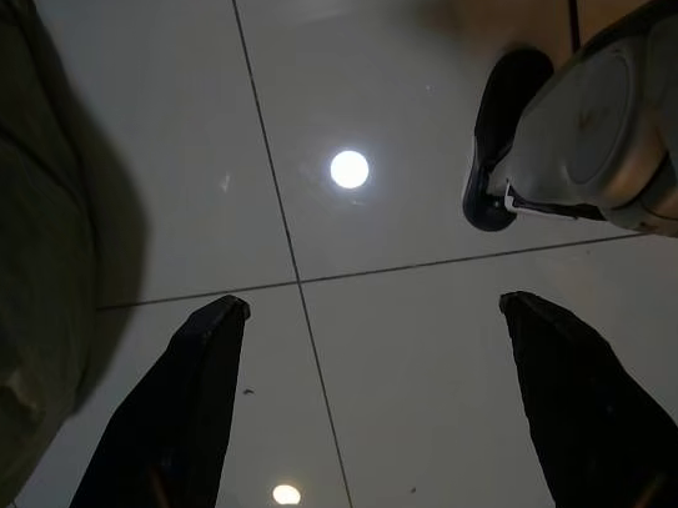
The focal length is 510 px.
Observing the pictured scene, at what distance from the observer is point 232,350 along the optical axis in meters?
0.097

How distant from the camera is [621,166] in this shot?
19.4 centimetres

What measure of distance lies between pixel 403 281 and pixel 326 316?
108 mm

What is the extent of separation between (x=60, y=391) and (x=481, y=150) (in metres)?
0.473

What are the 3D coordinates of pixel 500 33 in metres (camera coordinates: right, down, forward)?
(0.163, -0.223, 0.508)

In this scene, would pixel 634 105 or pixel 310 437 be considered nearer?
pixel 634 105

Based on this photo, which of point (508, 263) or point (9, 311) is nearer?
point (9, 311)

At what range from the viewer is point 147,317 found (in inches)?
25.19

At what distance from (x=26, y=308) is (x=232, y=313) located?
373mm

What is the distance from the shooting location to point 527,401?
0.098m

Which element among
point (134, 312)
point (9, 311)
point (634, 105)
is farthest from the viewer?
point (134, 312)

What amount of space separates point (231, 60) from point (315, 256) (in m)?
0.239

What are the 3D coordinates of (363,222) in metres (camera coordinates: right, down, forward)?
(0.030, -0.037, 0.598)

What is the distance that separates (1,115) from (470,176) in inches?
17.83

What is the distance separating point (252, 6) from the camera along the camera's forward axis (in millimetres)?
521

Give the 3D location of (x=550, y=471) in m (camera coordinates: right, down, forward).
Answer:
(0.036, 0.037, 0.088)

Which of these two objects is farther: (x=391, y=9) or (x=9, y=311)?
(x=391, y=9)

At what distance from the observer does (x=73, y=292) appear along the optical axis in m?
0.488

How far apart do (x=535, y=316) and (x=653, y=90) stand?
0.418 ft

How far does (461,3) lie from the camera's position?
0.503 m

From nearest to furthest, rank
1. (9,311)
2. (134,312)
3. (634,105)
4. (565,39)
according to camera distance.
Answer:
(634,105) < (9,311) < (565,39) < (134,312)

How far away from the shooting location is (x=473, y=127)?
0.546 meters

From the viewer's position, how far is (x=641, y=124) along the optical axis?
0.182 m
